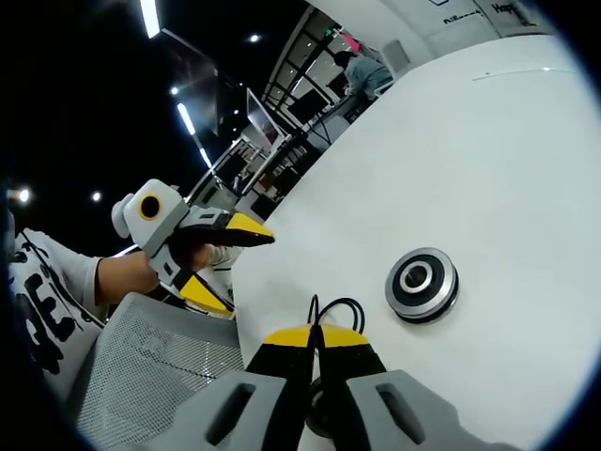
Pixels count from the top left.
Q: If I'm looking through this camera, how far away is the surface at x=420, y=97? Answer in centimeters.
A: 32.2 centimeters
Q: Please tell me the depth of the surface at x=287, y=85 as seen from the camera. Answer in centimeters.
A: 358.0 centimeters
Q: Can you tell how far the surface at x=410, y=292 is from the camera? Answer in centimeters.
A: 9.1 centimeters
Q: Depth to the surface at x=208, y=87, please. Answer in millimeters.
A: 493 millimeters
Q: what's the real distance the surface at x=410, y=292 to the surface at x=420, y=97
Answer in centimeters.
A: 44.8 centimeters
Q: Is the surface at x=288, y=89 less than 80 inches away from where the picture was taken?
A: no
